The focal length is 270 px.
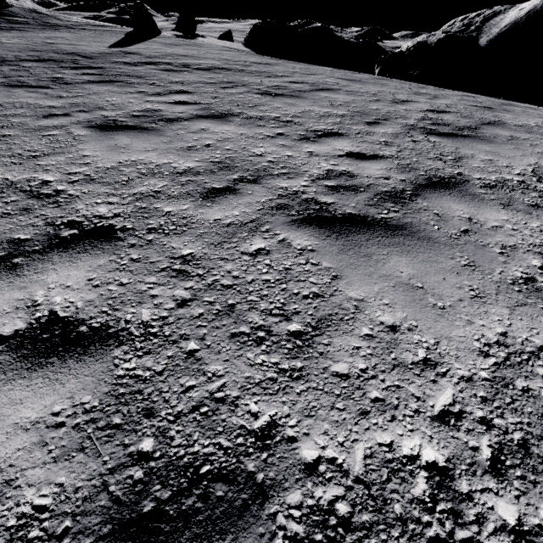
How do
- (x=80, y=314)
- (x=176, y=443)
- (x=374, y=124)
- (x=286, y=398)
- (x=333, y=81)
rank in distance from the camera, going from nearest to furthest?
(x=176, y=443) → (x=286, y=398) → (x=80, y=314) → (x=374, y=124) → (x=333, y=81)

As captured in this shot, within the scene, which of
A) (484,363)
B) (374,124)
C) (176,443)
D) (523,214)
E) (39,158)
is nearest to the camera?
(176,443)

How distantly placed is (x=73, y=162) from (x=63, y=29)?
1937 centimetres

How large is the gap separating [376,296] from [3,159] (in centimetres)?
456

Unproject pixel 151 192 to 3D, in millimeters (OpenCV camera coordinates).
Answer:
(-1290, -853, 2918)

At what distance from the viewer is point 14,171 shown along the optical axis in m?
3.12

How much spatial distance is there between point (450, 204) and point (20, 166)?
16.4 feet

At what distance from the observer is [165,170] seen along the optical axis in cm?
332

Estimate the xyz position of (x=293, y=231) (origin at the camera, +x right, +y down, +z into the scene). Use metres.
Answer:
(0.20, -0.37, 2.50)

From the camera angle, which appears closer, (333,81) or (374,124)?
(374,124)

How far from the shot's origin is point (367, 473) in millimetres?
1174

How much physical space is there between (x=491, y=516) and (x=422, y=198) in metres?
2.82

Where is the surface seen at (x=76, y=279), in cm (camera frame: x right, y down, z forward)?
(-139, 6, 194)

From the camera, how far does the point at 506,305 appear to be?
6.35ft

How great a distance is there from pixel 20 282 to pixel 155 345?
117cm

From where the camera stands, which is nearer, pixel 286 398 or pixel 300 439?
pixel 300 439

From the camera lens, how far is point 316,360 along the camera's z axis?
5.11ft

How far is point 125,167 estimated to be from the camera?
3.34 metres

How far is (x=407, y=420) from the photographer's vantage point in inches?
52.8

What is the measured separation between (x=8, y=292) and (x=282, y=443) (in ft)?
6.61

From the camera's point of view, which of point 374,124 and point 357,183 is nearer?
point 357,183

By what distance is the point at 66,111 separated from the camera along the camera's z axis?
4.96 metres

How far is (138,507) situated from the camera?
3.48ft
